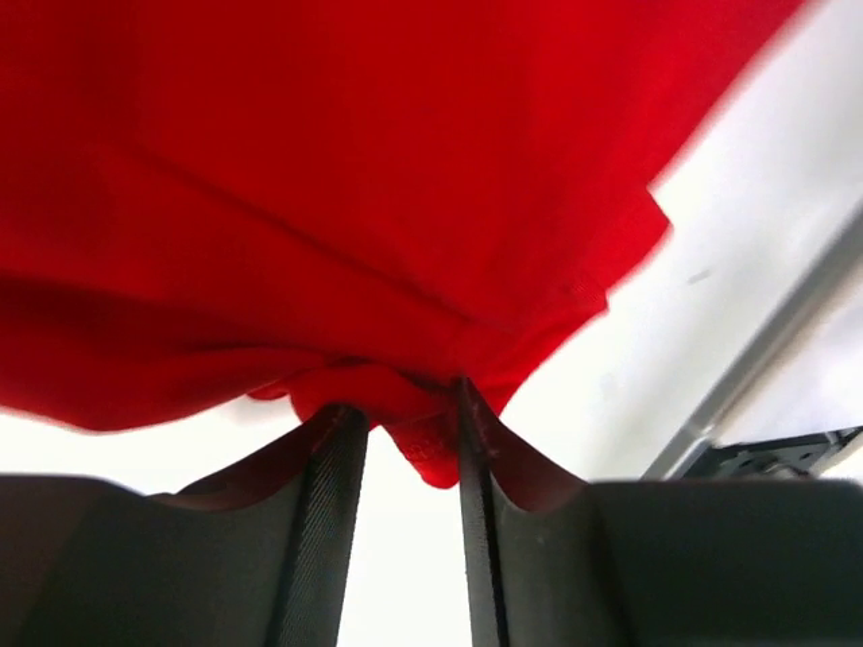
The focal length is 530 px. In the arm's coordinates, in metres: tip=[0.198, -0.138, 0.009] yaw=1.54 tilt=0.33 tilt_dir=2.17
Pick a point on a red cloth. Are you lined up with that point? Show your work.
Red cloth: at (364, 202)
Going straight down, the gripper lands at: (409, 387)
Error right in the image ≈ -0.009 m
Error up in the image ≈ 0.058 m
Image right, in the arm's axes = (cos(yaw), sin(yaw)) = (cos(1.54), sin(1.54)) = (0.031, 1.000)
Image up, in the arm's axes = (-sin(yaw), cos(yaw)) = (-1.000, 0.031)
Move = error right × image right + error up × image up = -0.009 × (0.031, 1.000) + 0.058 × (-1.000, 0.031) = (-0.058, -0.007) m
Goal = tip + move = (0.198, -0.138) + (-0.058, -0.007) = (0.140, -0.145) m
Length of the move = √((-0.058)² + (-0.007)²) = 0.058 m
Lined up (within 0.02 m)? 0.058 ≥ 0.02, so no
